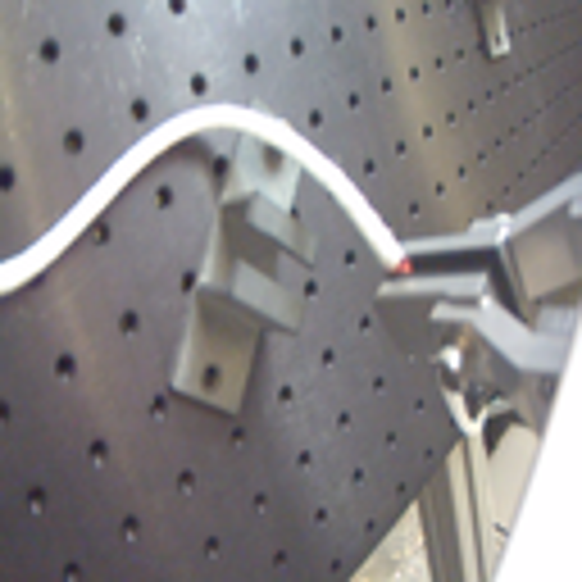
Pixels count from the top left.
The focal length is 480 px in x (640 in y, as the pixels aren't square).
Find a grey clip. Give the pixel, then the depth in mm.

(247, 275), 149 millimeters

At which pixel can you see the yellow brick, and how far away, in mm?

No yellow brick in view, so I can't say.

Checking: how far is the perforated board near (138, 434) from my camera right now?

About 156 millimeters from the camera.

